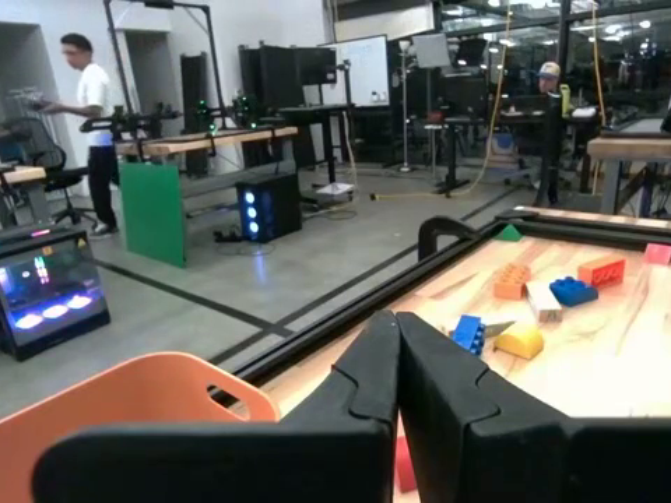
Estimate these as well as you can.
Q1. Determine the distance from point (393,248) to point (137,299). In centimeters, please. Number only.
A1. 144.0

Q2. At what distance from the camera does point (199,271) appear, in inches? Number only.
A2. 105.6

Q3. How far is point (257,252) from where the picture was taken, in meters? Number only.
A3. 2.846

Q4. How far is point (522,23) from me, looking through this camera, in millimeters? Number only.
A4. 2964

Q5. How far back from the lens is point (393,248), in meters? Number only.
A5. 2.625

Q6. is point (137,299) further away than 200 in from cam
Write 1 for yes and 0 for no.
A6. 0

